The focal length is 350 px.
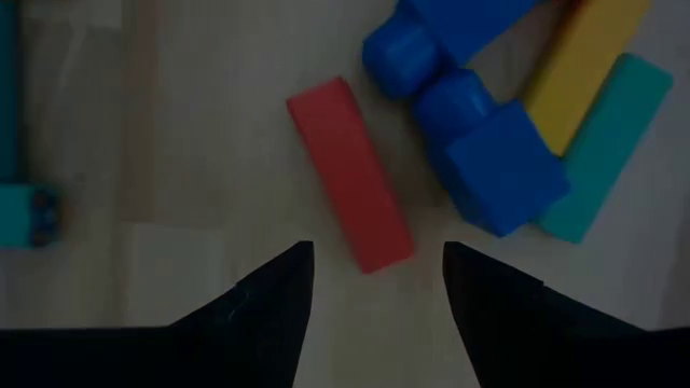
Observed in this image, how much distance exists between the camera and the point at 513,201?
12.0 cm

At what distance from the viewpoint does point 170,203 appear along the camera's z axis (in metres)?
0.147

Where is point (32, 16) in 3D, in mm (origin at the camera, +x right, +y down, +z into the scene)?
(-125, -71, 138)

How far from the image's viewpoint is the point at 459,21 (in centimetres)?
11.5

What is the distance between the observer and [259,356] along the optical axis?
61mm

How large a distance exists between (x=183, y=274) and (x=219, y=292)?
17mm

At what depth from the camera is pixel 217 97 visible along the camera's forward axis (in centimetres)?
14.4

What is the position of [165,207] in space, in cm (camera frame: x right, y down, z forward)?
(-7.7, 0.5, 14.7)

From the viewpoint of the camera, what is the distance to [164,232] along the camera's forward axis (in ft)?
0.486

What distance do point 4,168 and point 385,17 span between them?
16.1cm

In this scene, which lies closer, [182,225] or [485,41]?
[485,41]

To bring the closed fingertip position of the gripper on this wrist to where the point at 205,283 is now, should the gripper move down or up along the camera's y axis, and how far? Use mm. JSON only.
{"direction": "down", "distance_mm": 20}

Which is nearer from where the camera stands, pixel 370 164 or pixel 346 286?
pixel 370 164

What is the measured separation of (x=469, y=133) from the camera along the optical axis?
118mm

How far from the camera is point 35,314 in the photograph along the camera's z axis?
0.149m

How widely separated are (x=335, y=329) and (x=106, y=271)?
0.336ft

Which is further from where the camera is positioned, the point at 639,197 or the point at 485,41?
the point at 639,197

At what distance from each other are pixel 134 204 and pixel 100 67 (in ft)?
0.187

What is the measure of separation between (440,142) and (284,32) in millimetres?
78

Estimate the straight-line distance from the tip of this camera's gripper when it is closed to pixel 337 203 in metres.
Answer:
0.033

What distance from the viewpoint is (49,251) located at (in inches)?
5.79

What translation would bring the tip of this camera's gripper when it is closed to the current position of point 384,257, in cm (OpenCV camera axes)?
(0.4, 0.6, 2.8)

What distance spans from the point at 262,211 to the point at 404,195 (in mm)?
61

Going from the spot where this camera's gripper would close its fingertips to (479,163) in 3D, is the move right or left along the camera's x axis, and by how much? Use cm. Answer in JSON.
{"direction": "right", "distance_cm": 3.4}

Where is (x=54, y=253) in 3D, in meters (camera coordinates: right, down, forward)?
(-0.125, 0.025, 0.147)
